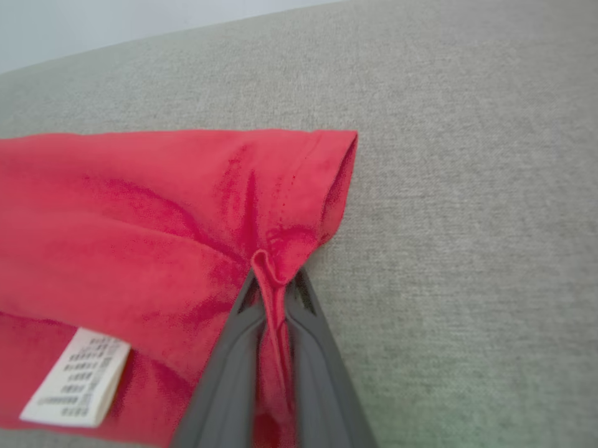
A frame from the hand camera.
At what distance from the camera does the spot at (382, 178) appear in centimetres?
12.4 cm
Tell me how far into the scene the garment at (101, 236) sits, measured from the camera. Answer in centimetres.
11.2 cm
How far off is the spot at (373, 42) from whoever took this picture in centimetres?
19.3 cm
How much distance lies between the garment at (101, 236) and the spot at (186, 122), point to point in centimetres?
8.0 cm
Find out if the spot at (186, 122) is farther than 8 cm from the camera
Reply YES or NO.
YES
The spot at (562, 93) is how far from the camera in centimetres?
14.4 cm
